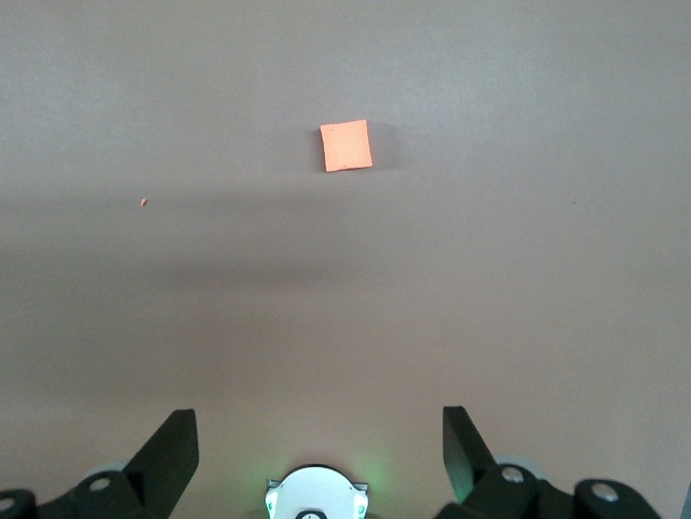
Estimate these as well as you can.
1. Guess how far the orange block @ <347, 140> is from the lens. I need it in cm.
55.9
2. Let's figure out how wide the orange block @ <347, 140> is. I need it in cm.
5.9
